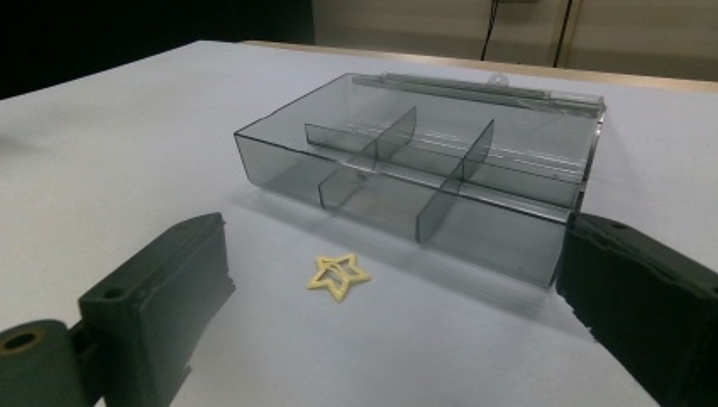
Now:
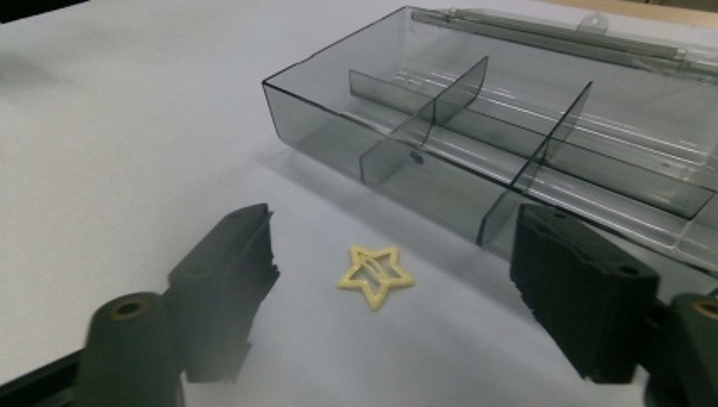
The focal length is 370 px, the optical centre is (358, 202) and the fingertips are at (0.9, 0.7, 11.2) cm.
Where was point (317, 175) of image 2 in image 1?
[284, 208]
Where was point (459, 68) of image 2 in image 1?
[395, 118]
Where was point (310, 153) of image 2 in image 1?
[278, 190]
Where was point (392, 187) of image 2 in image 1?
[348, 208]
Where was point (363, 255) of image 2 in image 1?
[327, 262]
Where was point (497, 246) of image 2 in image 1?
[435, 242]
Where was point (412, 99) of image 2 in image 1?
[359, 142]
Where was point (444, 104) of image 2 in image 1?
[385, 143]
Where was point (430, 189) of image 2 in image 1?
[379, 204]
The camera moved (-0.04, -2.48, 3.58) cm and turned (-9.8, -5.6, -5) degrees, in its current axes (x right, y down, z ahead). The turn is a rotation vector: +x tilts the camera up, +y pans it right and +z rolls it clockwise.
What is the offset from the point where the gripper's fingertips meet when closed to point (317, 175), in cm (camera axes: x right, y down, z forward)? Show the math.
In image 1: (284, 208)
Lens distortion: small
With the camera's turn undone = (284, 208) rotated by (9.8, 5.6, 5) degrees = (323, 140)
Shift in y = 140 - 175 = -35 px
Pixels from centre = 140 - 202 = -62 px
Depth = (focal length · move down - pixels from centre · move ahead) / shift = (370 · (-2.48) - (-62) · 3.58) / (-35) = (-917.6 - (-221.96)) / (-35) = -695.64 / (-35) = 19.9 cm
Right of the camera = (x - centre x) · depth / focal length = (317 - 358) · 19.9 / 370 = -2.2 cm
Down from the camera = (y - centre y) · depth / focal length = (175 - 202) · 19.9 / 370 = -1.5 cm
From the fingertips = (right, down, depth) - fingertips = (-2.2, -1.5, 19.9) - (0.9, 0.7, 11.2) = (-3.1, -2.2, 8.7) cm
Between the fingers? no
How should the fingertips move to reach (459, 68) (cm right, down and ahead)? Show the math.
In image 1: (395, 118)
Lens distortion: small
With the camera's turn undone = (395, 118) rotated by (9.8, 5.6, 5) degrees = (446, 52)
Shift in y = 52 - 68 = -16 px
Pixels from centre = 52 - 202 = -150 px
Depth = (focal length · move down - pixels from centre · move ahead) / shift = (370 · (-2.48) - (-150) · 3.58) / (-16) = (-917.6 - (-537)) / (-16) = -380.6 / (-16) = 23.8 cm
Right of the camera = (x - centre x) · depth / focal length = (459 - 358) · 23.8 / 370 = 6.5 cm
Down from the camera = (y - centre y) · depth / focal length = (68 - 202) · 23.8 / 370 = -8.6 cm
From the fingertips = (right, down, depth) - fingertips = (6.5, -8.6, 23.8) - (0.9, 0.7, 11.2) = (5.6, -9.3, 12.6) cm
Between the fingers? no
